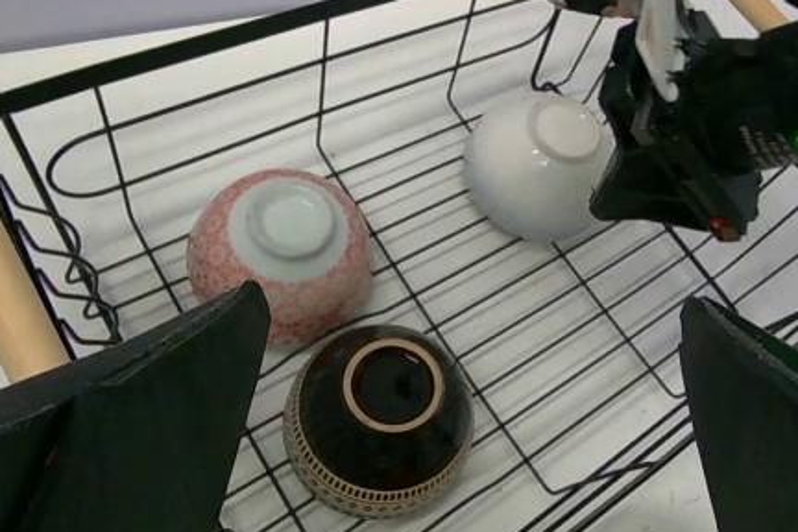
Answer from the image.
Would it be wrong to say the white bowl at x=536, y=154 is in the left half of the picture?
yes
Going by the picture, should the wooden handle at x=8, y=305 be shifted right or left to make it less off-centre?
right
